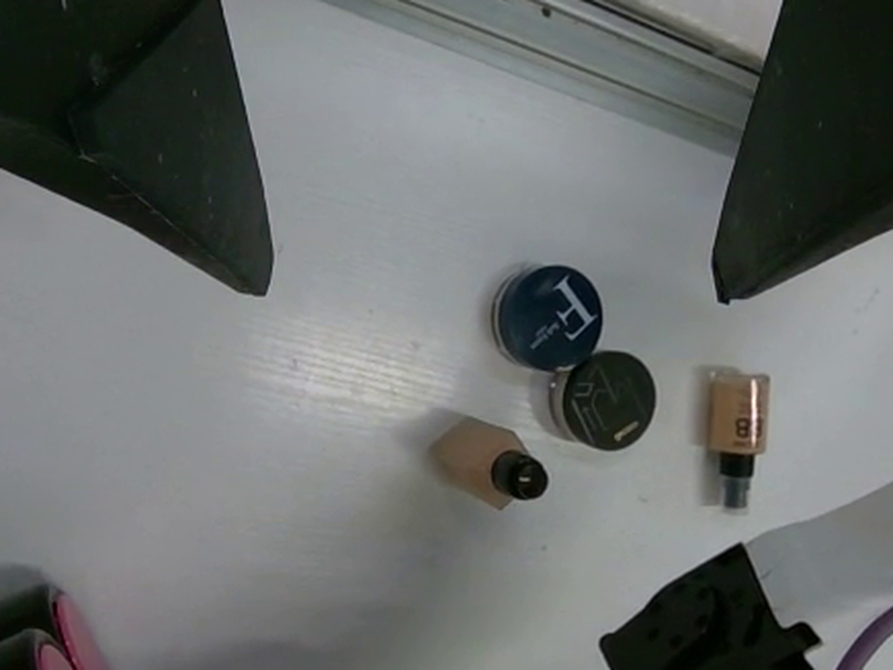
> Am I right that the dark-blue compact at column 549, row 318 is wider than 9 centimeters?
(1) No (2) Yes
1
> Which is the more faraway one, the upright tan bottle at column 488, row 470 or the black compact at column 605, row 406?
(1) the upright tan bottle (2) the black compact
2
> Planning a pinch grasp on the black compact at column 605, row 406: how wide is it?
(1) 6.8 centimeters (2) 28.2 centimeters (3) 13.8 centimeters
1
